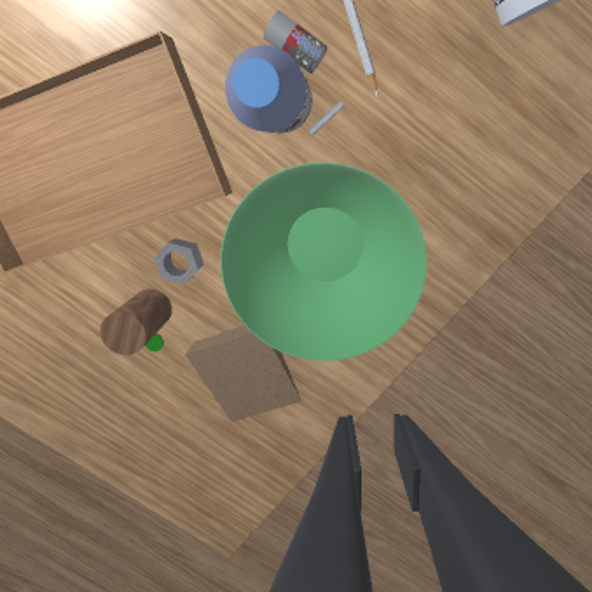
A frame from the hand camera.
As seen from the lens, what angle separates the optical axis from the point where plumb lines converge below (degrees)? 21 degrees
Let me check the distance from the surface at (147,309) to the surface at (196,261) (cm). 6.4 centimetres
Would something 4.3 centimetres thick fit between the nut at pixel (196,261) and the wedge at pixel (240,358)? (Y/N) Y
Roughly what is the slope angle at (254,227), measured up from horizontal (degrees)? 58 degrees
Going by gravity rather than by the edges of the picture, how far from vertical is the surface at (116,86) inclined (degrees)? 90 degrees
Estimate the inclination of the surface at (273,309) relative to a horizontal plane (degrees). 61 degrees
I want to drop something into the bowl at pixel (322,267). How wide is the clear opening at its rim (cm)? 16.6 centimetres
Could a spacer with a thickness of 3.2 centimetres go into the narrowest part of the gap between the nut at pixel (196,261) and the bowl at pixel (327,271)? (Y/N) Y
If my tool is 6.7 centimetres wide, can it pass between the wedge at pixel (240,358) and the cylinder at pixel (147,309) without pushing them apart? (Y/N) N
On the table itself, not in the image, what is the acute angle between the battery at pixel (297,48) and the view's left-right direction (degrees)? 34 degrees
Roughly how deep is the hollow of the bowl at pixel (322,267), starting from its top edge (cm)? 7.9 centimetres
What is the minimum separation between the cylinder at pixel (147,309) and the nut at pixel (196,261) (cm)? 2.3 centimetres
